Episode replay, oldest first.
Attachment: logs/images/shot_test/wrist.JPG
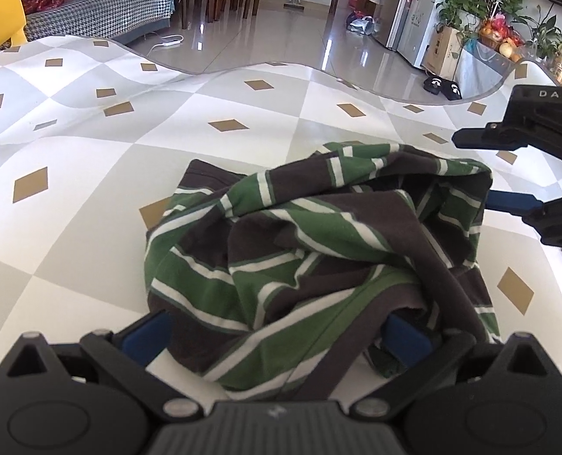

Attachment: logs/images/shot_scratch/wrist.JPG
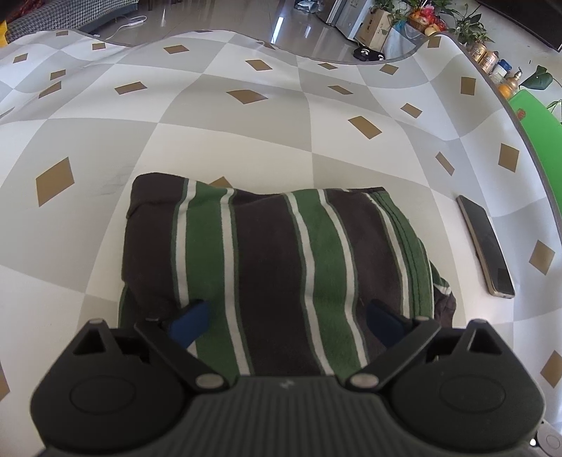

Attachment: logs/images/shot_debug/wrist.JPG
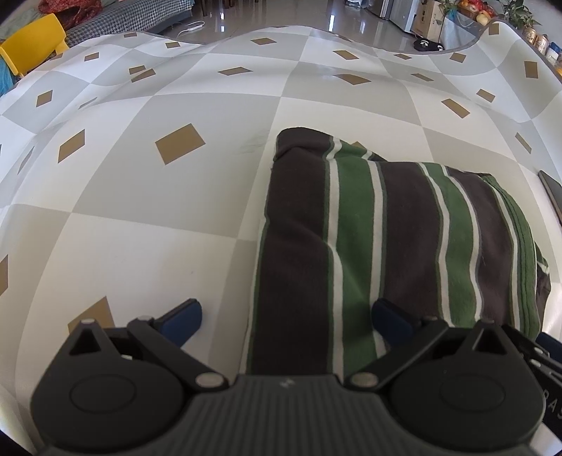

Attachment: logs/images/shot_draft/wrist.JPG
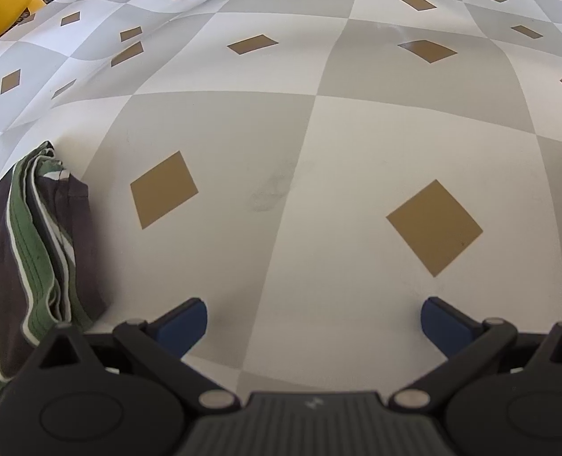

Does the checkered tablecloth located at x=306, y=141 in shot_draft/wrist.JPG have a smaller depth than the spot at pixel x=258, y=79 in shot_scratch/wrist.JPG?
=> Yep
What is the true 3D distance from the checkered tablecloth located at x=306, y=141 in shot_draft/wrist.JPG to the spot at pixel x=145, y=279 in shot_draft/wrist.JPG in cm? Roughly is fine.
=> About 13 centimetres
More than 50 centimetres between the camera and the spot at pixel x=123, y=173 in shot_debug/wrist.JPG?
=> Nope
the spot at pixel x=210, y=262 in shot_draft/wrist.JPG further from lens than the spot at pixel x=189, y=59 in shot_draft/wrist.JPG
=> Nope
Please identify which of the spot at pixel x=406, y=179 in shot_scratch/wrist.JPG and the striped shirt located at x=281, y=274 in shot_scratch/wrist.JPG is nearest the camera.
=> The striped shirt located at x=281, y=274 in shot_scratch/wrist.JPG
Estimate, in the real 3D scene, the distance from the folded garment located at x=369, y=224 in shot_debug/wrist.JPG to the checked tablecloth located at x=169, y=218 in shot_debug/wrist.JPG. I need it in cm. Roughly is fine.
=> About 15 centimetres
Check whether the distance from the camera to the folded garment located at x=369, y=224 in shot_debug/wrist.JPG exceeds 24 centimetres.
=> Nope
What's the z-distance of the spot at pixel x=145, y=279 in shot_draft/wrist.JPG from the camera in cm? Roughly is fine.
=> About 18 centimetres
